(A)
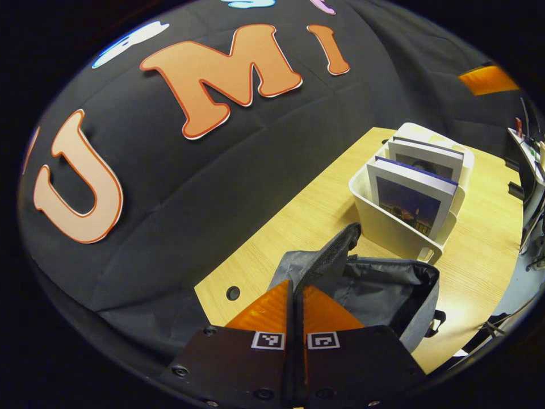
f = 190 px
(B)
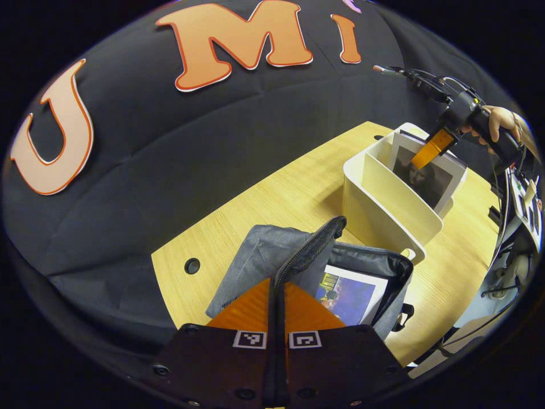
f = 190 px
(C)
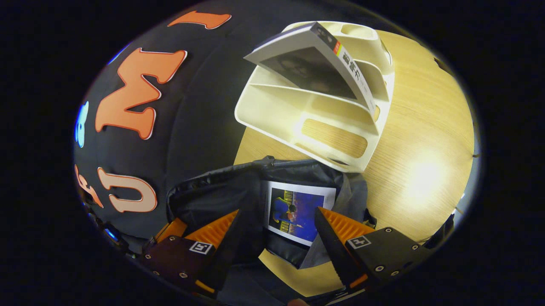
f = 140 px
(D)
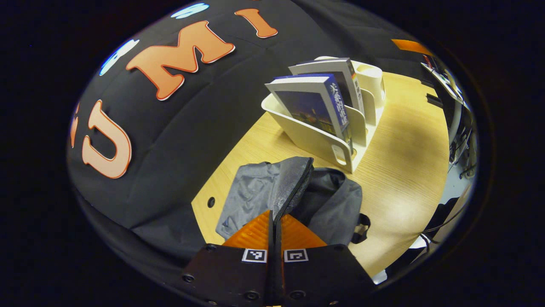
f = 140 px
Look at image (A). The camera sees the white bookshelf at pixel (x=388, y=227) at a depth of three hundred millimetres.
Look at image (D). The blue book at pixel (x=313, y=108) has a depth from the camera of two hundred thirty-five millimetres.
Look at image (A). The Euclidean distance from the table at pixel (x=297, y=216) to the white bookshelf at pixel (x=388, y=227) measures three hundred thirty-one millimetres.
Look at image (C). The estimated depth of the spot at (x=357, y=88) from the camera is one hundred thirty-nine millimetres.
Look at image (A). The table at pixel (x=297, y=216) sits five hundred ninety-nine millimetres from the camera.
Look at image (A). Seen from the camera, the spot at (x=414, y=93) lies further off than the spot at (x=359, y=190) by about one hundred forty-seven millimetres.
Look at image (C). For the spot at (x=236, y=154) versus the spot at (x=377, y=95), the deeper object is the spot at (x=236, y=154).
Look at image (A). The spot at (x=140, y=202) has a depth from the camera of three hundred forty-two millimetres.
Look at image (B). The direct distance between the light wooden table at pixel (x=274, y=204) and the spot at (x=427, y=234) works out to four hundred twenty-four millimetres.
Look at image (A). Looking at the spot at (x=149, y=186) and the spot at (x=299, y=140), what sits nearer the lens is the spot at (x=149, y=186).
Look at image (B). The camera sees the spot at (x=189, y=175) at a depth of four hundred nineteen millimetres.
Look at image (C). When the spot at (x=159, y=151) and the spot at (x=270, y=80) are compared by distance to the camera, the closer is the spot at (x=270, y=80).
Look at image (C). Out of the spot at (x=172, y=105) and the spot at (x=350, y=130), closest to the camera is the spot at (x=350, y=130).
